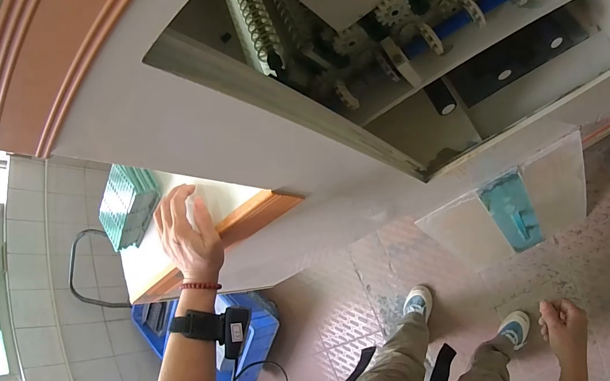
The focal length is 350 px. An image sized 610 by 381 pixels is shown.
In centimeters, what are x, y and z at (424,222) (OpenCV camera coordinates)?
(28.5, 7.5, 81.0)

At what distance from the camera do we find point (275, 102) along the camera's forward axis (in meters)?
0.271

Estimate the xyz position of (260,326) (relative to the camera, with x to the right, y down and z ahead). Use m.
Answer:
(-0.198, 0.570, 1.407)

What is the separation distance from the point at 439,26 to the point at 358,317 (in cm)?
126.9

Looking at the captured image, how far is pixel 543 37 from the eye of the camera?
1.627 feet

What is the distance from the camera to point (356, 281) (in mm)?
1449

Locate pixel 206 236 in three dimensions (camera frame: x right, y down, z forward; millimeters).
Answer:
(-120, 54, 414)

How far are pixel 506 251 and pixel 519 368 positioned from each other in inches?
18.15

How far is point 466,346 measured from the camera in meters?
1.130

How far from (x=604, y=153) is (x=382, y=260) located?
0.971m

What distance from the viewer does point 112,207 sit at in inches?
21.39

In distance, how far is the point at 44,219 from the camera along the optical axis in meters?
1.632

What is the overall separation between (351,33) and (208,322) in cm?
41.0

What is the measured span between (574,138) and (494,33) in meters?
0.417

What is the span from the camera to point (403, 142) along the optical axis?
0.627m

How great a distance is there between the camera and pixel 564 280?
94.4 cm

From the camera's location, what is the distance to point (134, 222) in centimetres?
52.4
